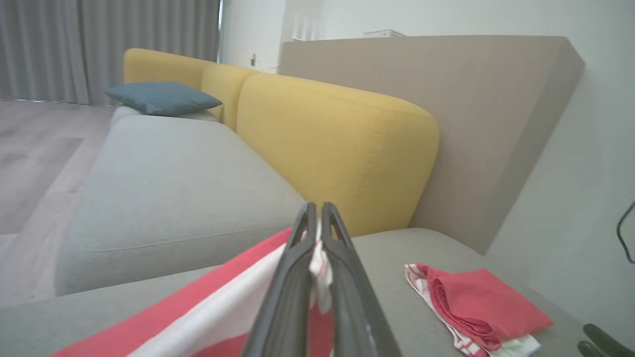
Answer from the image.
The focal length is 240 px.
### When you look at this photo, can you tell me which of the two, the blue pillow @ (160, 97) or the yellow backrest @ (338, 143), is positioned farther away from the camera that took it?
The blue pillow.

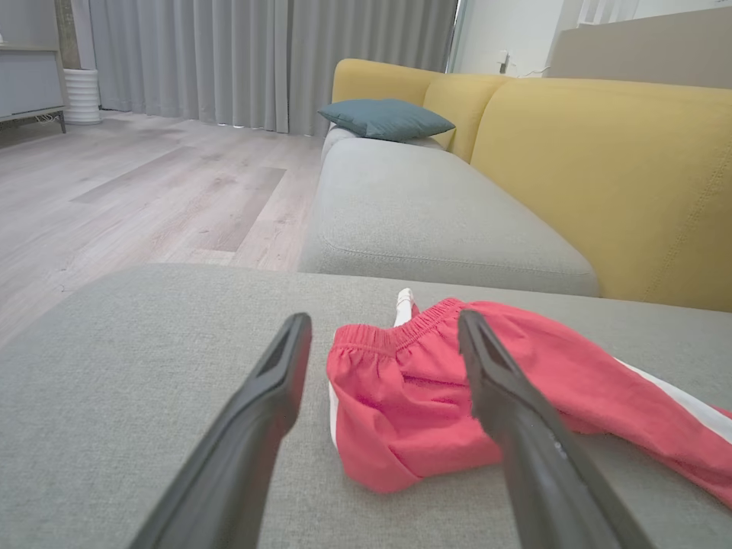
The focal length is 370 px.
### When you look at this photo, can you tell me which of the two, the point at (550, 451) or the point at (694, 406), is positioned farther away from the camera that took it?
The point at (694, 406).

